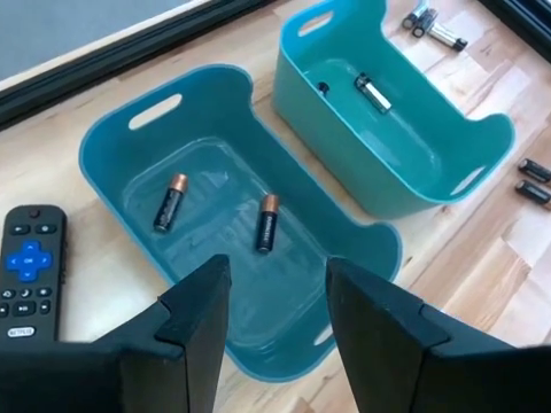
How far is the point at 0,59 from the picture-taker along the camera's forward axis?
120.5cm

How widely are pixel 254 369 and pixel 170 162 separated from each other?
0.184 metres

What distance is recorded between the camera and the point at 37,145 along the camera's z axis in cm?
29.1

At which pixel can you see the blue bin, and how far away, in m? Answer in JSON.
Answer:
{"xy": [142, 160], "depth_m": 0.295}

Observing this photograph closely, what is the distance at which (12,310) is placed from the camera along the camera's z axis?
22.7cm

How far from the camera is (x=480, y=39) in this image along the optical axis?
52.0 cm

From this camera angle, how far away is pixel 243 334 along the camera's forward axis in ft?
0.919

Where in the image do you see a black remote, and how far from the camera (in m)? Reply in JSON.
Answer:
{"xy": [22, 272], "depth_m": 0.235}

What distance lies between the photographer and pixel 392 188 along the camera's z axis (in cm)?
29.7

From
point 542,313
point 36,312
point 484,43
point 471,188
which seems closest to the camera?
point 36,312

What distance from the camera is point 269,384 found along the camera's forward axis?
27.5 centimetres

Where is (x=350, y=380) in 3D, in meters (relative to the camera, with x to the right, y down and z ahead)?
(0.018, 0.042, 0.089)

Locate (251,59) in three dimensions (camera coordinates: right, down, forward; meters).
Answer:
(-0.026, -0.155, 0.392)

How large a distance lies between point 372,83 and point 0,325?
0.395 meters

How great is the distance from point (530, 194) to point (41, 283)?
47.4cm

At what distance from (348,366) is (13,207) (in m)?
0.284

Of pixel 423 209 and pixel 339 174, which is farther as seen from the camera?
pixel 339 174

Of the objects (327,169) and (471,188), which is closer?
(471,188)

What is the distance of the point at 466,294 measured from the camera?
0.357 metres
